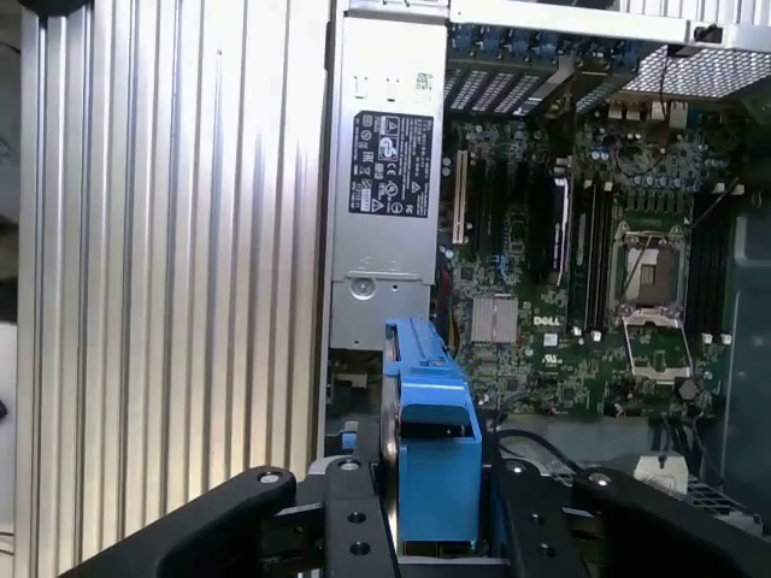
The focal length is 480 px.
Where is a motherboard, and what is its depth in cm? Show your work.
Position in the image: (584, 267)
Edges: (576, 415), (596, 111)
Apparent size = sqrt((596 - 576)**2 + (415 - 111)**2) = 305 px
True size ~ 29.2 cm
Depth = focal length * true size / apparent size = 480 * 29.2 / 305 = 46.0 cm
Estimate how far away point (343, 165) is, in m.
0.295
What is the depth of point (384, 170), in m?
0.297
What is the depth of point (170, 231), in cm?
45.3
